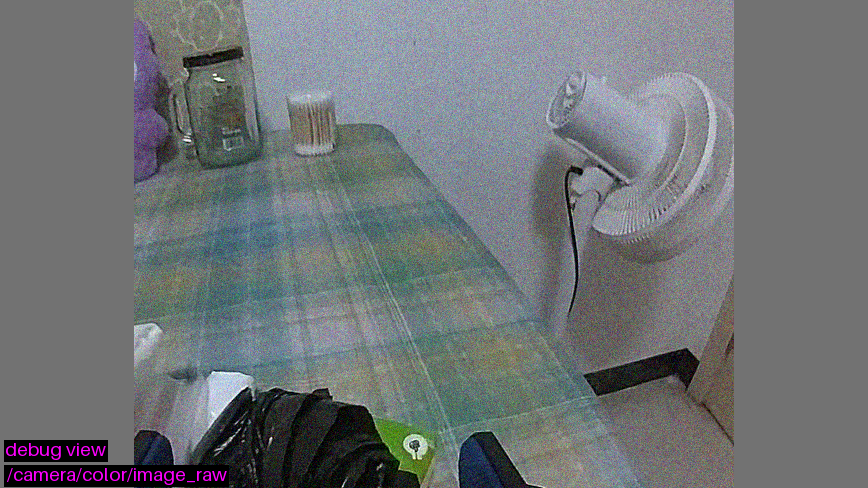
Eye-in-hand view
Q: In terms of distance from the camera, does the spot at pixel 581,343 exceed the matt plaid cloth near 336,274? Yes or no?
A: yes
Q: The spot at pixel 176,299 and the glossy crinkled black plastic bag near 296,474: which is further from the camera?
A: the spot at pixel 176,299
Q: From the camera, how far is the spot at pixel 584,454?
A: 20.8 centimetres
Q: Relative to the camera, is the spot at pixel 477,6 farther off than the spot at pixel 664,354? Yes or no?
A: no
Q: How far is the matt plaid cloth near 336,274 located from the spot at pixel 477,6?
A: 51.9 centimetres
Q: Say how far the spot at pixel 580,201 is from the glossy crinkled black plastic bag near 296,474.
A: 63.6 centimetres
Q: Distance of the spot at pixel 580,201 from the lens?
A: 68.2 centimetres
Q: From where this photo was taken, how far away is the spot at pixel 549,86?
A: 76.1 centimetres
